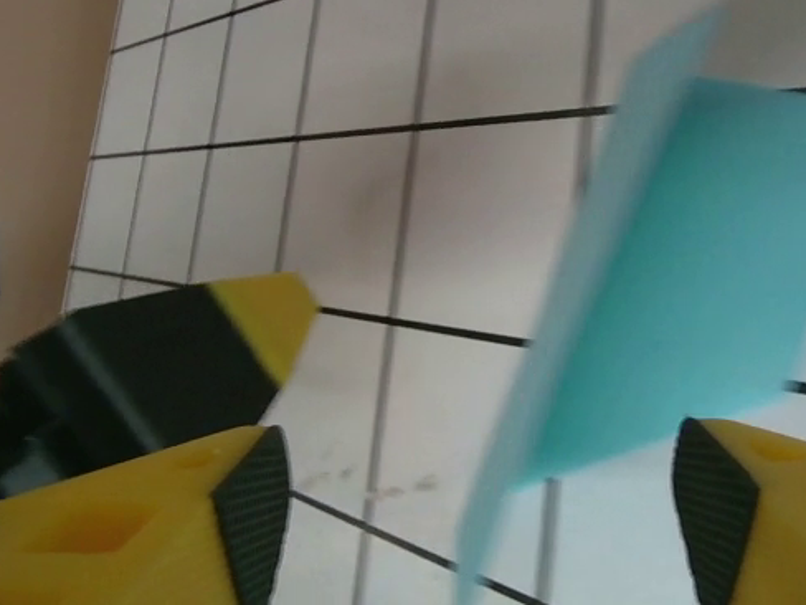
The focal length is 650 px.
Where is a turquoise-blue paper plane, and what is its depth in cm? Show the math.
Position in the image: (696, 266)
Edge pixels: (546, 294), (782, 384)
Size in pixels = sqrt((782 - 546)^2 + (384 - 294)^2) = 253 px
True size ≈ 9.5 cm
Distance from the camera = focal length * true size / size in pixels = 650 * 9.5 / 253 = 24.4 cm
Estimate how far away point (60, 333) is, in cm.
15.6
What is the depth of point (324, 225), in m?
0.373
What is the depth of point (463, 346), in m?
0.298
